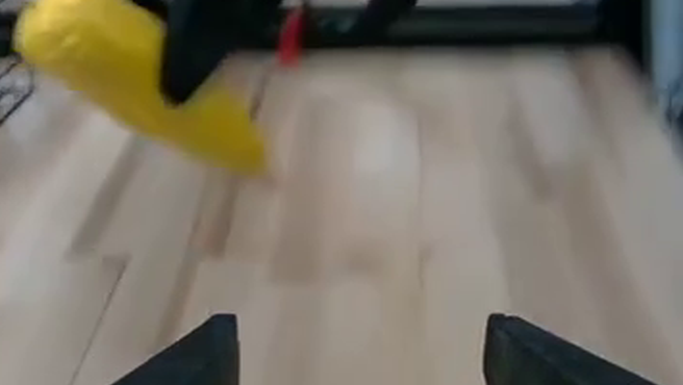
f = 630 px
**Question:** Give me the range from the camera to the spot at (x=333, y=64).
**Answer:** around 0.574 m

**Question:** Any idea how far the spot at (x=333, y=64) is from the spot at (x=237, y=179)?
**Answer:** around 0.187 m

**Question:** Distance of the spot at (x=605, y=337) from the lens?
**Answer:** around 0.321 m

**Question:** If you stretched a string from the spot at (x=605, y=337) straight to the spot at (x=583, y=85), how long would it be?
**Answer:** around 0.273 m

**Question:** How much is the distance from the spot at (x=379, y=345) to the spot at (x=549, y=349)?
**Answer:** around 0.236 m

